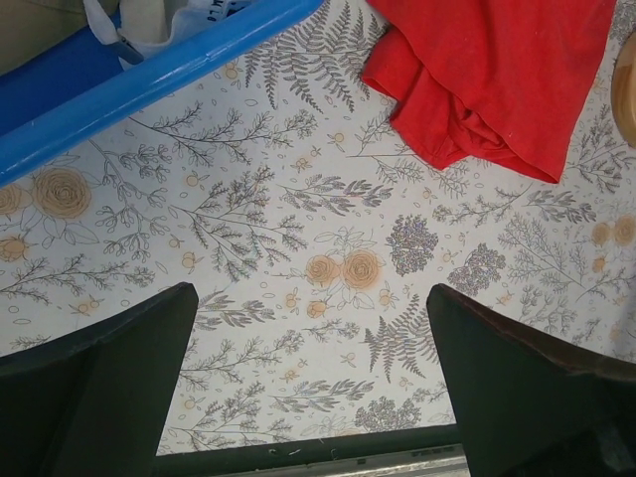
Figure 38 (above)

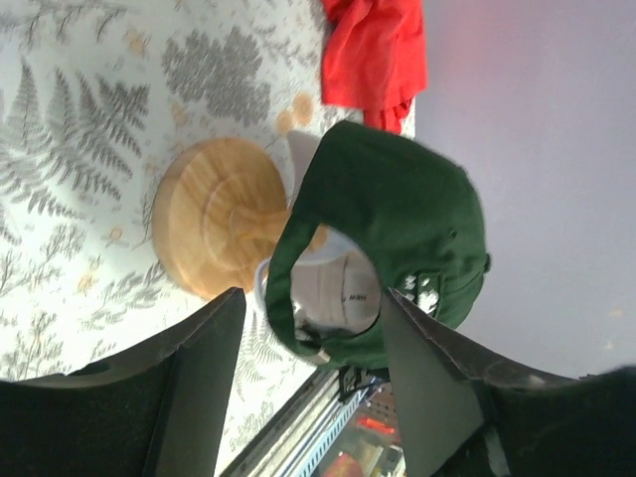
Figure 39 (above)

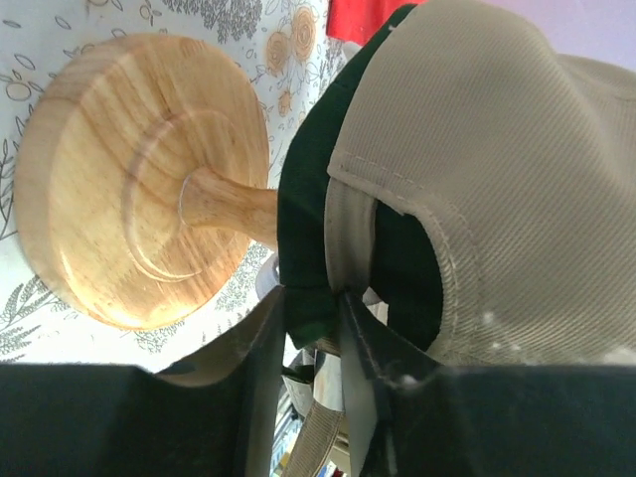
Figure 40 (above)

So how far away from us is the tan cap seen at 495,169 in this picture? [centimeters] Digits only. 10.4
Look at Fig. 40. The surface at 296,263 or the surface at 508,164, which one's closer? surface at 508,164
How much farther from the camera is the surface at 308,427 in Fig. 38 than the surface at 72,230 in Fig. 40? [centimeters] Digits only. 24.3
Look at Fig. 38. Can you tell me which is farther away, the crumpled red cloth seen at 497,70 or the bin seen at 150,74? crumpled red cloth
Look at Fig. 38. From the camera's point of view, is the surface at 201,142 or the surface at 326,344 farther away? surface at 326,344
